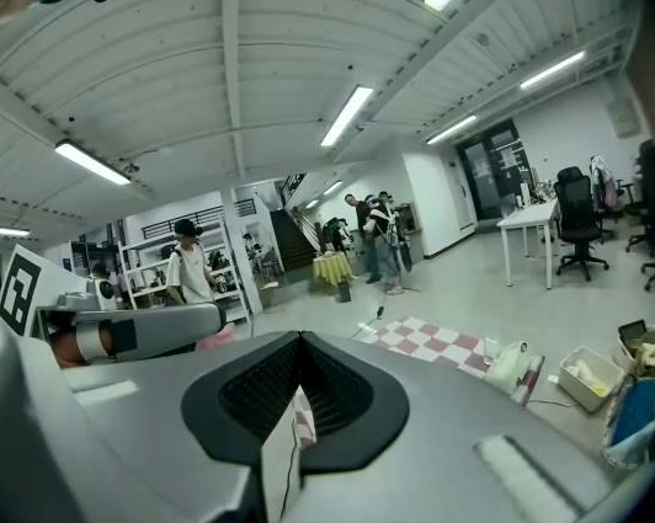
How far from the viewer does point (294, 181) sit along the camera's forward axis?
4.389 metres

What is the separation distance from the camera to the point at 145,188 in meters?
2.308

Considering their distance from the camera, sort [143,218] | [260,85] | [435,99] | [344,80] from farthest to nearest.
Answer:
1. [143,218]
2. [435,99]
3. [344,80]
4. [260,85]

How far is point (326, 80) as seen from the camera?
1597 mm

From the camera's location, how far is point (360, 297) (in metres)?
3.115

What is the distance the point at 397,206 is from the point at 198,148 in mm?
4192

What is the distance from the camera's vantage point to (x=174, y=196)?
9.262 ft

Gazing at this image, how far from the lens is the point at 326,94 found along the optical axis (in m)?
1.839

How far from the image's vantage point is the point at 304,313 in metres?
3.025

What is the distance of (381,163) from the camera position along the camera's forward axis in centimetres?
416.5

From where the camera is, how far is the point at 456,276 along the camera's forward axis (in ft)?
8.878

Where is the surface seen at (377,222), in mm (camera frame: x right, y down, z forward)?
(739, -568, 2669)

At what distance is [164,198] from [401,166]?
16.738 feet

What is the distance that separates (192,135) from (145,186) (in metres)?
1.675

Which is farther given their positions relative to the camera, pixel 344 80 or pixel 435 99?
pixel 435 99

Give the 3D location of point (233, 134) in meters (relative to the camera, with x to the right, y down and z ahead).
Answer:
(-1.207, -1.657, 1.905)

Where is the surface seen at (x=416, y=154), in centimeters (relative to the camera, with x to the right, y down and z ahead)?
(213.4, -241.4, 374.2)

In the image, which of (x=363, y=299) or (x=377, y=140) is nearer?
(x=363, y=299)

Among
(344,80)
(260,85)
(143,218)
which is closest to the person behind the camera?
(260,85)

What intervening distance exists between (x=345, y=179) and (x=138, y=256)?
524.5 centimetres

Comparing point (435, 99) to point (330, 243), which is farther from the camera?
point (330, 243)

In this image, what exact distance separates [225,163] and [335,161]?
2377 millimetres

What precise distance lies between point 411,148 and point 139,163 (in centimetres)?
525.5
